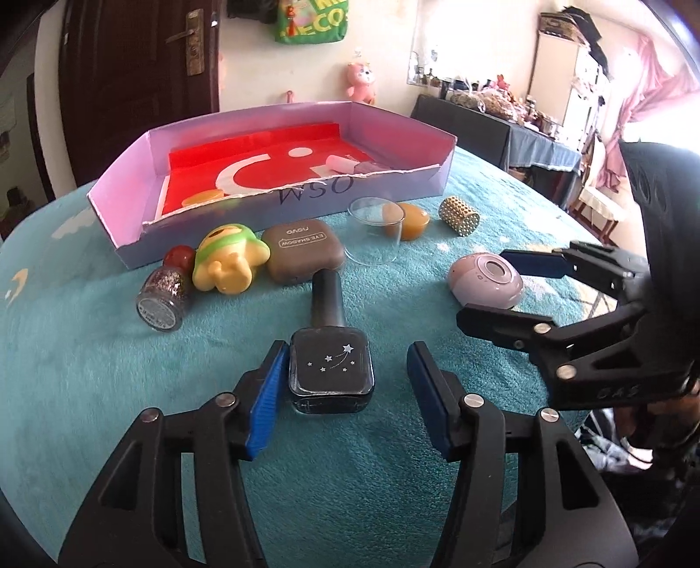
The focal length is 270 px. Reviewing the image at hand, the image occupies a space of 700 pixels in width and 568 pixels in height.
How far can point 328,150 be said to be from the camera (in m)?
0.335

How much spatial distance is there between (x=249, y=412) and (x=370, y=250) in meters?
0.133

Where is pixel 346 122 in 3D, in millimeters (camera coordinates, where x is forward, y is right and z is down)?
(370, -1, -245)

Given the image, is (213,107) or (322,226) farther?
(213,107)

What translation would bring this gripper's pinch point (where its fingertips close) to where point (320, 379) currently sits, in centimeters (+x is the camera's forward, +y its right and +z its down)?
(-3.6, -1.0, 0.2)

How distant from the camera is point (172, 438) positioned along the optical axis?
0.185 ft

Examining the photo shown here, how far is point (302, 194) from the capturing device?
0.180 metres

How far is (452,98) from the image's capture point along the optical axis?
1.177m

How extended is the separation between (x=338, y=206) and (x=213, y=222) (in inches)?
3.84

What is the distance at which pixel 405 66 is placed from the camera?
112.7 cm

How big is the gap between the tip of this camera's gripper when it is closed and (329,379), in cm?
3.6

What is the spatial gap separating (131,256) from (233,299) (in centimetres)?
8.8

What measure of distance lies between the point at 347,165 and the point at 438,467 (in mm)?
265

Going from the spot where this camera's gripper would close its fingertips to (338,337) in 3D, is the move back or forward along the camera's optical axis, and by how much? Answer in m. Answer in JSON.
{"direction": "back", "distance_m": 0.021}

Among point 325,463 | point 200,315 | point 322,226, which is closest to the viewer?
point 325,463

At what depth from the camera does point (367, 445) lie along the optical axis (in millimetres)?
95

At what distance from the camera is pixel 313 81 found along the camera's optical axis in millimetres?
1032

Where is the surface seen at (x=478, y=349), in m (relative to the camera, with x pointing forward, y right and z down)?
(0.132, 0.072, 0.039)

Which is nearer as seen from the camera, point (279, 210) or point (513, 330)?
point (513, 330)

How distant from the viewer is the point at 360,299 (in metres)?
0.154

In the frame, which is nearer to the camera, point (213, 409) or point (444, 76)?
point (213, 409)

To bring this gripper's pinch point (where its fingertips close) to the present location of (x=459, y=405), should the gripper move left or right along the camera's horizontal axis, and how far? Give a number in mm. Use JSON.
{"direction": "right", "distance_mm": 34}

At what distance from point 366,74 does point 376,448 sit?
4.626 feet

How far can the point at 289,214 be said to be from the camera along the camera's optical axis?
0.630ft

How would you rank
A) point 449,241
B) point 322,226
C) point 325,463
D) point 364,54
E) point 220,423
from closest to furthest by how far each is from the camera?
point 220,423
point 325,463
point 322,226
point 449,241
point 364,54

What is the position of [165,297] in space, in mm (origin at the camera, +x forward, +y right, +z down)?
(114, -92, 9)

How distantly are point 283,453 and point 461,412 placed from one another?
7.0 cm
